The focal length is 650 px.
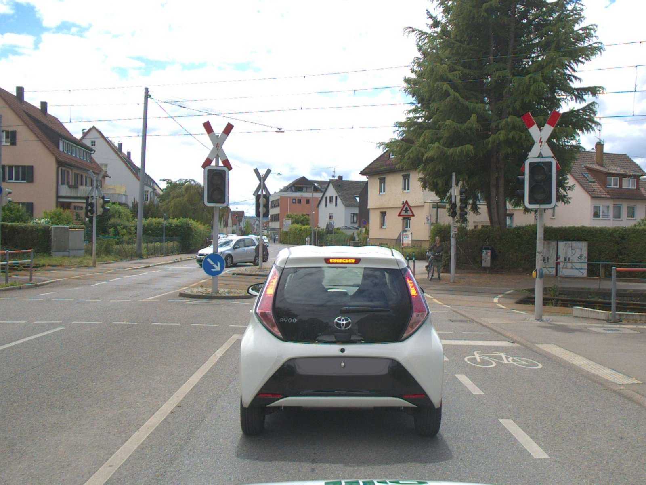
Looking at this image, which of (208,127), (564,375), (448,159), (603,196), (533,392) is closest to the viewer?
(533,392)

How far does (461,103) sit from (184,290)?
12.8 meters

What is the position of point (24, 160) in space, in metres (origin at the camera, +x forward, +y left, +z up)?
(53.77, 24.33, 6.37)

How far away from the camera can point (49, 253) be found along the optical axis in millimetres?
33534

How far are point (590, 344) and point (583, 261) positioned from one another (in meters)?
13.7

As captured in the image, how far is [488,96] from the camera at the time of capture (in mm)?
29584

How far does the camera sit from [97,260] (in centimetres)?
3333

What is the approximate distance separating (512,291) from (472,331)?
36.2 ft

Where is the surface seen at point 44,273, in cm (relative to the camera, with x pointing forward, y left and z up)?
(2613, 1101, -115)

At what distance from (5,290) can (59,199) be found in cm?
3868

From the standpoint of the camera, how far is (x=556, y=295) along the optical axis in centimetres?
2269

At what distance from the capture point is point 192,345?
9.51 meters

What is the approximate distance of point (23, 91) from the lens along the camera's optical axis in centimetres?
5855

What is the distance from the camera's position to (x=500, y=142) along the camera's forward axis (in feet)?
82.8

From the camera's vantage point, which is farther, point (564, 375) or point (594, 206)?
point (594, 206)

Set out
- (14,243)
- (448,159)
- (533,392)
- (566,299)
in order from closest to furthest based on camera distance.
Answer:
1. (533,392)
2. (566,299)
3. (448,159)
4. (14,243)

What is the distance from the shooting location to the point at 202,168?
16.9 meters

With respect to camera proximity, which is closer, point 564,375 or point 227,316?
point 564,375

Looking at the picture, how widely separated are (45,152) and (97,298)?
137ft

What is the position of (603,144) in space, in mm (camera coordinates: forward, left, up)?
(61927, -26931, 8947)

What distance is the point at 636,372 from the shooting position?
7773mm

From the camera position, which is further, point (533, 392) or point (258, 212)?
point (258, 212)

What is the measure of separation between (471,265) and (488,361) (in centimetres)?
2144
